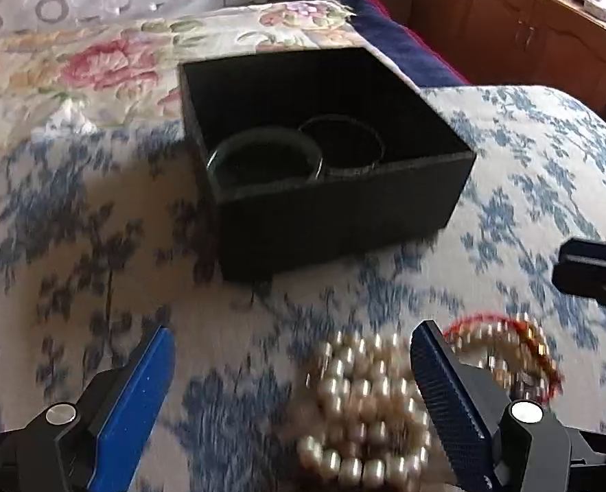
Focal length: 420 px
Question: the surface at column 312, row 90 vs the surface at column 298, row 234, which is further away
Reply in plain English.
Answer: The surface at column 312, row 90.

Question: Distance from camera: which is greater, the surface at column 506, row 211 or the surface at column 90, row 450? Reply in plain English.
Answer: The surface at column 506, row 211, it's more distant.

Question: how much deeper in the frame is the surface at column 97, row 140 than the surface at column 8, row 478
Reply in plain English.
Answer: Around 20.2 centimetres, I think.

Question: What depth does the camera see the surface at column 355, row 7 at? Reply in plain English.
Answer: It's 126.6 centimetres away.

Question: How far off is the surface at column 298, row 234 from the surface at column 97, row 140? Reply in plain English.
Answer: Best guess: 17.1 centimetres.

